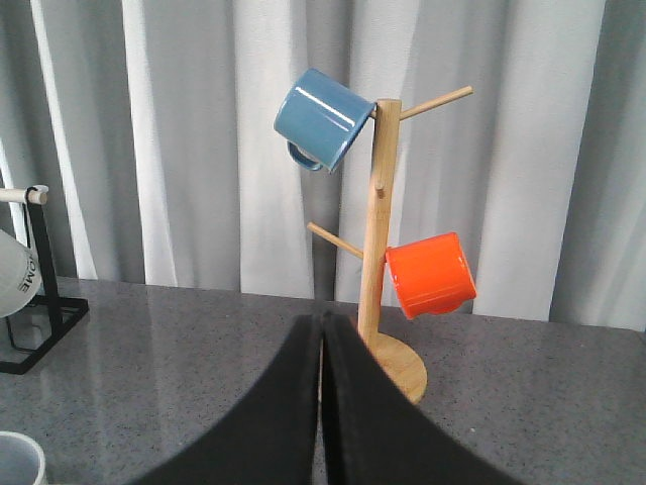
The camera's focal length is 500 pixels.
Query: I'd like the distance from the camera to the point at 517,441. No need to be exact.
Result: Roughly 0.46 metres.
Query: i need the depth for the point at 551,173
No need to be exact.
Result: Roughly 0.57 metres.
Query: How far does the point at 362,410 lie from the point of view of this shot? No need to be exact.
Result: Roughly 0.07 metres.
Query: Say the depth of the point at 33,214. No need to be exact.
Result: Roughly 0.52 metres.
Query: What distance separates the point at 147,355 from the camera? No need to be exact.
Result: Roughly 0.56 metres.
